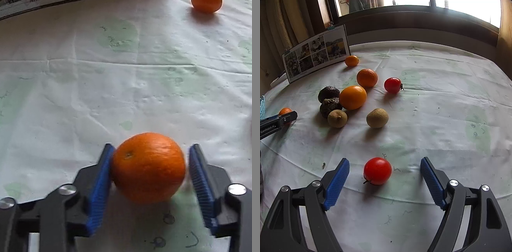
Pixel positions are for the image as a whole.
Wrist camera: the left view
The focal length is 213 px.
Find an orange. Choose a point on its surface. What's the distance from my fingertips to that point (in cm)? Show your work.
Where the fingertips would meet: at (150, 152), depth ≈ 13.1 cm
Orange: at (148, 167), depth ≈ 9.3 cm
Ahead = object depth - fingertip depth = 9.3 - 13.1 = -3.8 cm
Right of the fingertips ≈ -0.1 cm
Down from the fingertips ≈ -0.3 cm
Straight-line distance = √(ahead² + right² + down²) = √((-3.8)² + (-0.1)² + (-0.3)²) = 3.8 cm
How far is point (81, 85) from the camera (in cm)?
16.5
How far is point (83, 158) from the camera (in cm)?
12.6
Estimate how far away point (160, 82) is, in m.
0.173
